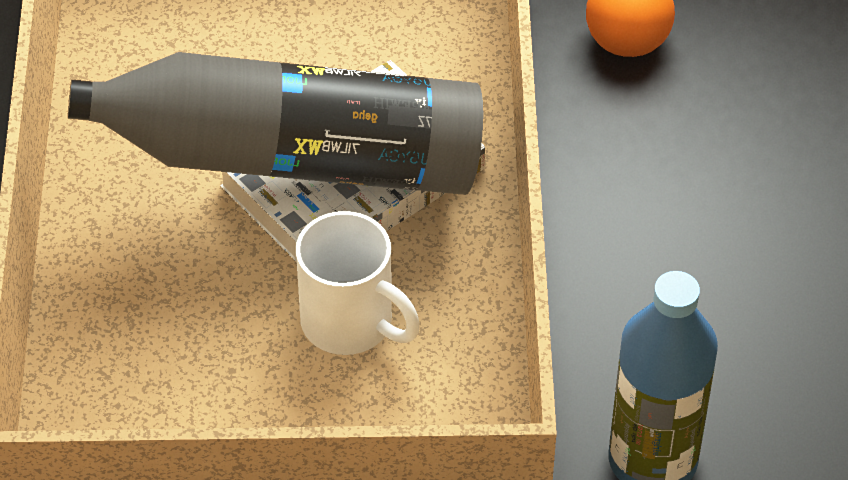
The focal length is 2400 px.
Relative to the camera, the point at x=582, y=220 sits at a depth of 6.3 feet.
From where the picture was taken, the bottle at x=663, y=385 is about 5.4 feet away.
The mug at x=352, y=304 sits 5.8 feet from the camera.
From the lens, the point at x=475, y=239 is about 6.2 feet away.
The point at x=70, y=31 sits 6.7 feet from the camera.
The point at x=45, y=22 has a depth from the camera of 6.4 feet.
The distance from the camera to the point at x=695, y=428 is 5.6 feet.
